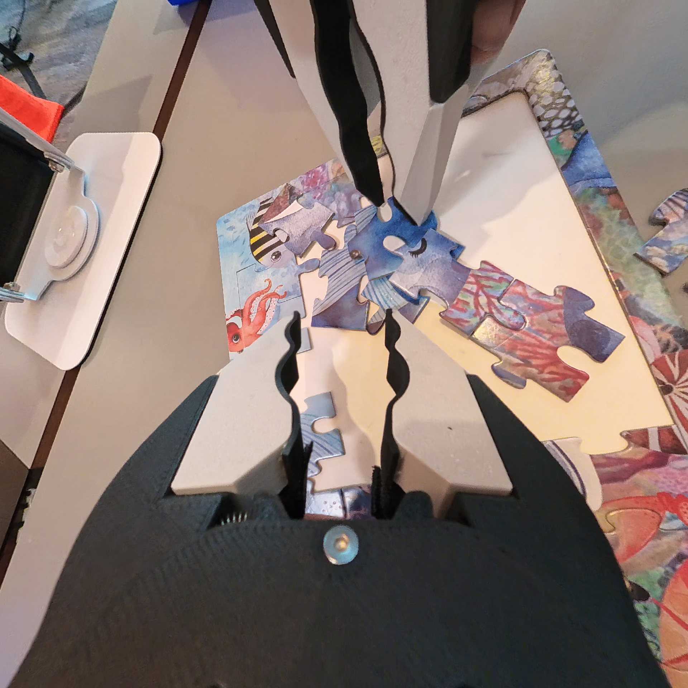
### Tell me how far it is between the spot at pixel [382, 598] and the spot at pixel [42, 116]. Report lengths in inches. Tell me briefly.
The distance from the spot at pixel [382, 598] to the spot at pixel [42, 116] is 128.8 in.

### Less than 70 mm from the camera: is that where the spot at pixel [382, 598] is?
Yes.

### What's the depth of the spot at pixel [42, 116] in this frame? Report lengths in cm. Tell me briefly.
From where the picture was taken, the spot at pixel [42, 116] is about 198.7 cm away.

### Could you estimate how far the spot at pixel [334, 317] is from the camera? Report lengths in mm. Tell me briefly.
Looking through the camera, the spot at pixel [334, 317] is about 166 mm away.

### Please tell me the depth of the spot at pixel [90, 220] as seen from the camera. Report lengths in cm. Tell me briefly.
The spot at pixel [90, 220] sits 26.8 cm from the camera.

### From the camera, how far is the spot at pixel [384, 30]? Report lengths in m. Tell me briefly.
From where the picture was taken, the spot at pixel [384, 30] is about 0.080 m away.

